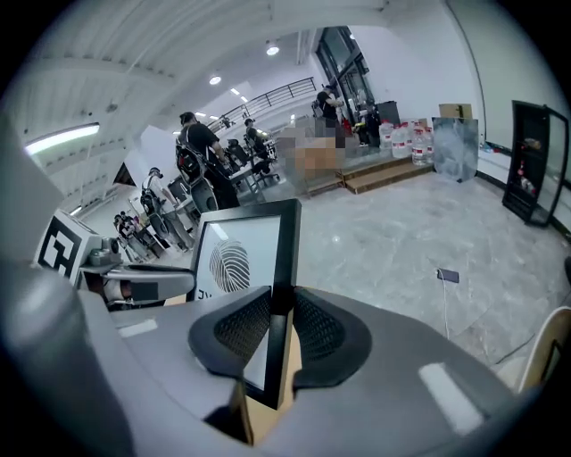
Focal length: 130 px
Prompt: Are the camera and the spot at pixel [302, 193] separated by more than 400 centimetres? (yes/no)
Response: No

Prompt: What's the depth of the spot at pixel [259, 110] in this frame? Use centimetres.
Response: Somewhere near 574 centimetres.

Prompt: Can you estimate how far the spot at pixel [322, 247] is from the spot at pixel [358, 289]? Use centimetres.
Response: Close to 49 centimetres.

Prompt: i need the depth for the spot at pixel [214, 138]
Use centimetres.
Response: Estimated at 132 centimetres.

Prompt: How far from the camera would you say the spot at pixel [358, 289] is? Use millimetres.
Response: I'd estimate 748 millimetres.

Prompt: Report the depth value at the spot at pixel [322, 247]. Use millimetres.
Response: It's 1173 millimetres away.

